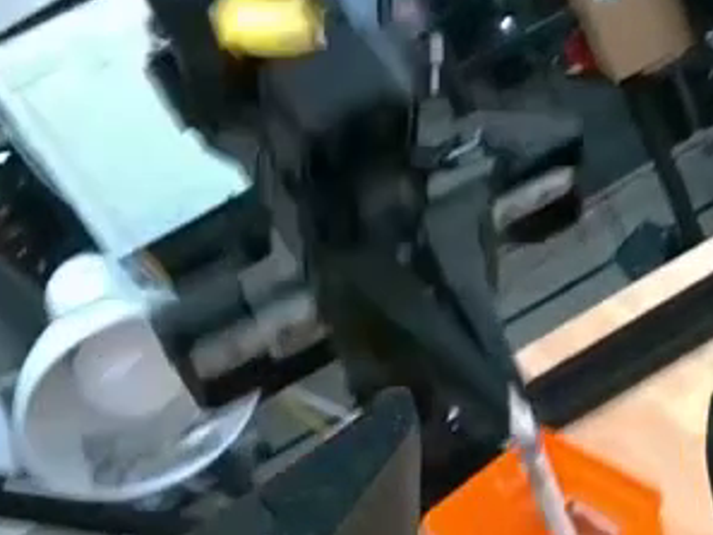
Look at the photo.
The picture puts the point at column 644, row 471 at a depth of 553 millimeters.
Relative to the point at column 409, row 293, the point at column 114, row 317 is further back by 157 millimeters.
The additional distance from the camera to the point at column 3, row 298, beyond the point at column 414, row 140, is 2660 millimeters.
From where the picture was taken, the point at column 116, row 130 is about 3144 millimeters away.
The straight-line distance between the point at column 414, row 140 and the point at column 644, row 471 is 374 millimeters.
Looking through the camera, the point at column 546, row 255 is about 3486 millimeters away.
